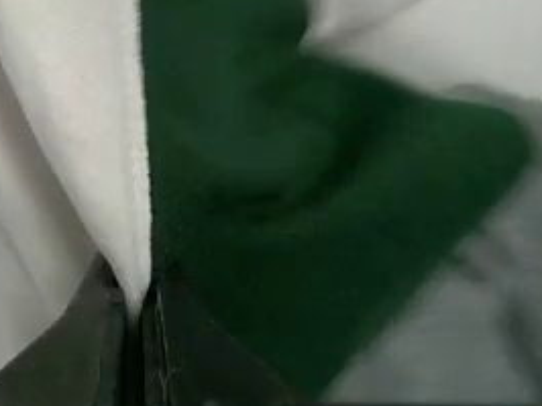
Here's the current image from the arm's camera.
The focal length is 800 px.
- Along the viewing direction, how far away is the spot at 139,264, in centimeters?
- 13.0 centimeters
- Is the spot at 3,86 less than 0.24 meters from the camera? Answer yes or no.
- Yes
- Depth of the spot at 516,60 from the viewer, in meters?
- 0.417 meters
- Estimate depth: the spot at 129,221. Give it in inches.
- 5.2 inches
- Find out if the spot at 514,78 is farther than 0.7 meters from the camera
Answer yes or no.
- No
